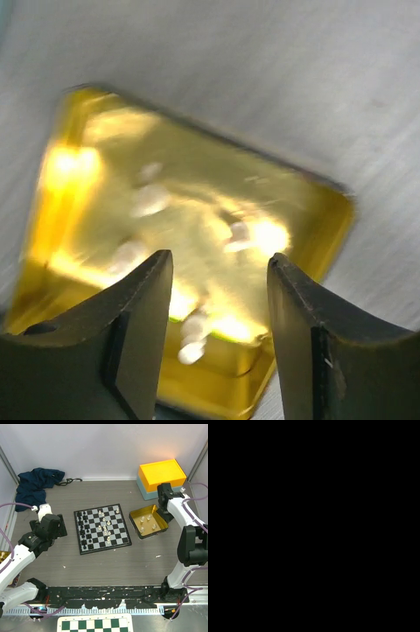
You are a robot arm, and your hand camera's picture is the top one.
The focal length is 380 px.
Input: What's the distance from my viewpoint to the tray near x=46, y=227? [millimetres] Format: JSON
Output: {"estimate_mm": 266}
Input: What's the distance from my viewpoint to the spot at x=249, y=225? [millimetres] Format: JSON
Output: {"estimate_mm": 263}
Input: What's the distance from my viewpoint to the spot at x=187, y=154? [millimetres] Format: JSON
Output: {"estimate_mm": 256}
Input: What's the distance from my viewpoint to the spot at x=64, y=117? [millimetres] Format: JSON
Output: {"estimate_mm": 258}
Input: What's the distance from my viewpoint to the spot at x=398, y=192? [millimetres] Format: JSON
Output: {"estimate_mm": 251}
